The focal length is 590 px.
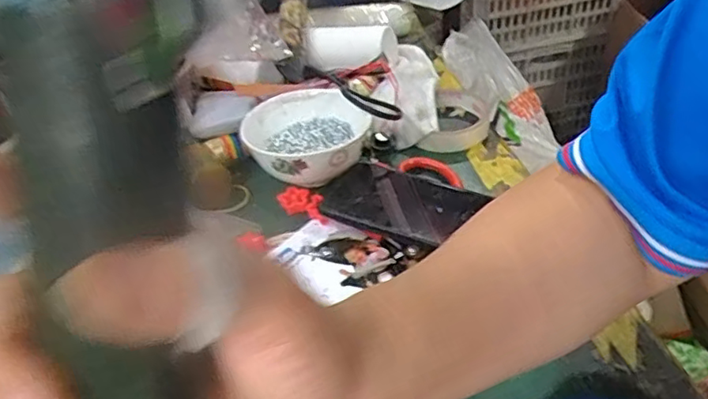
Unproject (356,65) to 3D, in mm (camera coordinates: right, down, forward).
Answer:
(3, -147, 654)

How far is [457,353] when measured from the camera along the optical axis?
0.22 meters

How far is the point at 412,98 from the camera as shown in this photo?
1.944 feet

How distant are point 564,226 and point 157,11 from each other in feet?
0.69

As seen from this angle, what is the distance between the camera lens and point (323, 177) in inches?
19.80

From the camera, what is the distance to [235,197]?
537 millimetres

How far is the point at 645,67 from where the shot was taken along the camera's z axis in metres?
0.26

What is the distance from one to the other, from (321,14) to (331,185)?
0.28 metres

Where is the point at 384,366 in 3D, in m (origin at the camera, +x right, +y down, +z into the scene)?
(0.010, 0.056, 0.198)

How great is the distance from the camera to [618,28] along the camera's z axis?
147.5cm

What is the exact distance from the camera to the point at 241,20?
585mm

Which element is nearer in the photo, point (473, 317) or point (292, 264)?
point (473, 317)

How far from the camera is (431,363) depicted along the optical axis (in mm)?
214

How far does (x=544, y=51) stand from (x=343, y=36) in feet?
3.19

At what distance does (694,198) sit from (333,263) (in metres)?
0.26

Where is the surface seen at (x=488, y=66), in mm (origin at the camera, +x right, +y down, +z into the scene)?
(223, -220, 981)

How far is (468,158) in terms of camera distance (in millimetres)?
552

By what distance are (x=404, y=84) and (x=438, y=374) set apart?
438 millimetres

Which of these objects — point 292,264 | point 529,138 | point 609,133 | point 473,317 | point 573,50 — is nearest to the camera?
point 473,317

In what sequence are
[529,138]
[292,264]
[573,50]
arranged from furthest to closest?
[573,50]
[529,138]
[292,264]

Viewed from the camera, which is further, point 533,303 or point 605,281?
point 605,281

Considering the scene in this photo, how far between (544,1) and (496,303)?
52.55 inches
